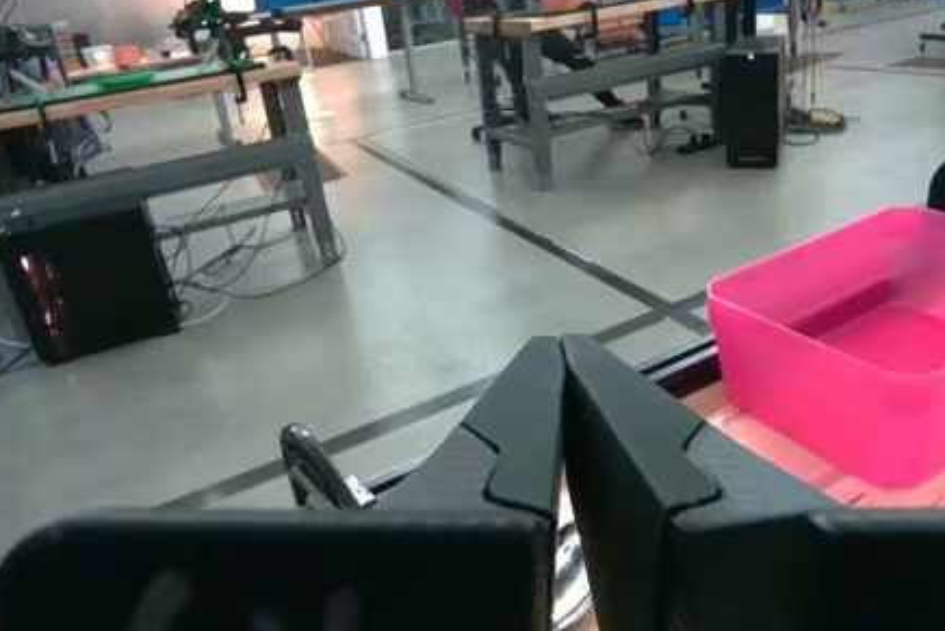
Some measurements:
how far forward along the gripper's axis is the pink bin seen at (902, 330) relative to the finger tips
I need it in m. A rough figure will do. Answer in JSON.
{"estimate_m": 0.30}
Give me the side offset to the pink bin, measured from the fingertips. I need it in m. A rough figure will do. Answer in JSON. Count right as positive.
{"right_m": 0.24}
